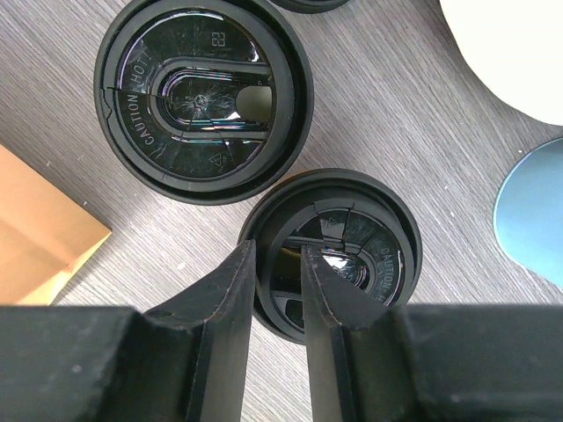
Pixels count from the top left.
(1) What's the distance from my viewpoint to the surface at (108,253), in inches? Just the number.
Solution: 9.9
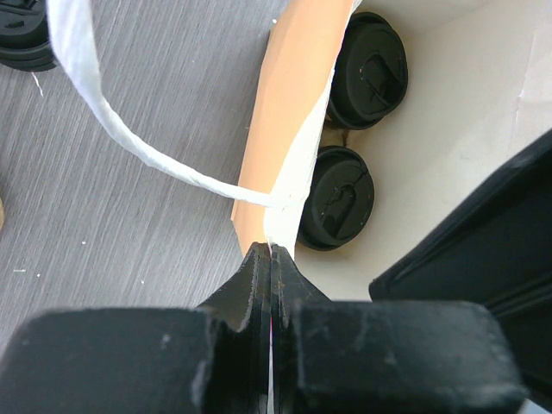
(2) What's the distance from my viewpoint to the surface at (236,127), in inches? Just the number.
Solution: 14.4
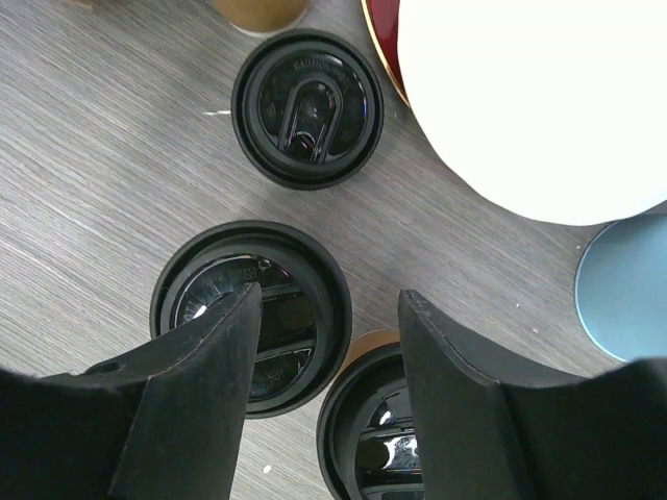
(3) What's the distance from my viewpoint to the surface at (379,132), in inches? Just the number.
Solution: 9.6
